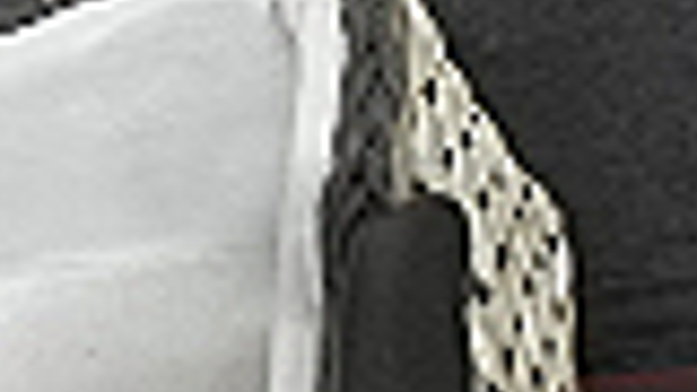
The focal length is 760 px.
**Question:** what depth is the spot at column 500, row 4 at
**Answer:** Approximately 47.2 centimeters.

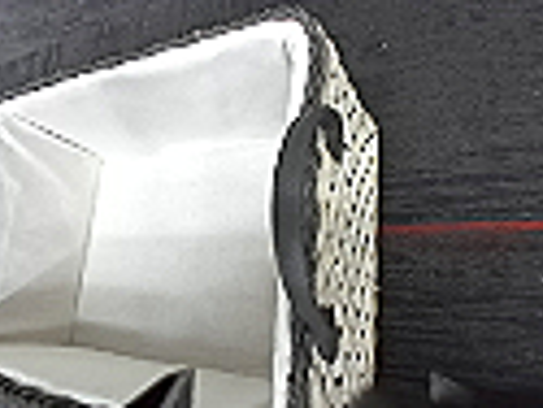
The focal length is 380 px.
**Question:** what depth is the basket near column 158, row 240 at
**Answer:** Approximately 45.2 centimeters.

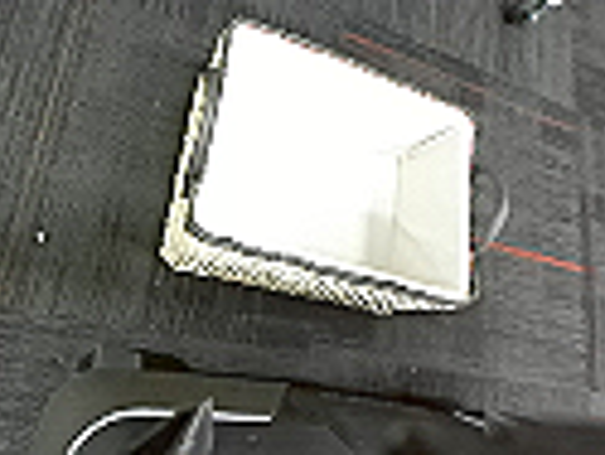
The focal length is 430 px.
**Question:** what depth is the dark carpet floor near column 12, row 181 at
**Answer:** Approximately 51.9 centimeters.

